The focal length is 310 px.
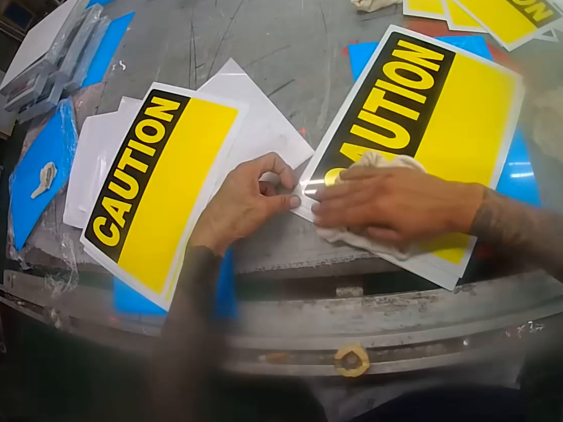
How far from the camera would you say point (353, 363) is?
1.066 ft

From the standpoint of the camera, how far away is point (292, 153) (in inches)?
17.56

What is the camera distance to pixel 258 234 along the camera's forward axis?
1.435 feet

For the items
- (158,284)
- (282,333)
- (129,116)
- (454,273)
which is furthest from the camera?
(129,116)

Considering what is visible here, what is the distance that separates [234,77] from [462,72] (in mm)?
384

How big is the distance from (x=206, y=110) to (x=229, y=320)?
34.1 cm

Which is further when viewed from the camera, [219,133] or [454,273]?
[219,133]

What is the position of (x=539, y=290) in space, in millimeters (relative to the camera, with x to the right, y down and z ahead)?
(334, 117, 299)

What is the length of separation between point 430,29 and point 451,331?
48.3cm

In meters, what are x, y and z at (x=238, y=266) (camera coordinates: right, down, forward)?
(-0.062, 0.079, 0.435)

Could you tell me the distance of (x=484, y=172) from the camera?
35.3cm

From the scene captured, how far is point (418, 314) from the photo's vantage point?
1.154ft

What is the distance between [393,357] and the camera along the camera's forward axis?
347 mm

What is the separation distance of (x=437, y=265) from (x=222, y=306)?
295mm

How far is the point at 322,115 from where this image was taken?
0.451m

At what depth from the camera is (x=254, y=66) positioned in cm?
50.4

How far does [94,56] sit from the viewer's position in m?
0.672

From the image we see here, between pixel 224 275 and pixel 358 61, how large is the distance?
39.3 cm

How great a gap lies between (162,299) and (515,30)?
30.36 inches

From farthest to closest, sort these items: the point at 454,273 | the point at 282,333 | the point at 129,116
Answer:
the point at 129,116 → the point at 282,333 → the point at 454,273

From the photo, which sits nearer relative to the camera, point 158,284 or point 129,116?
point 158,284

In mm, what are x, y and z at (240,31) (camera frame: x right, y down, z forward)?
(-94, -351, 542)
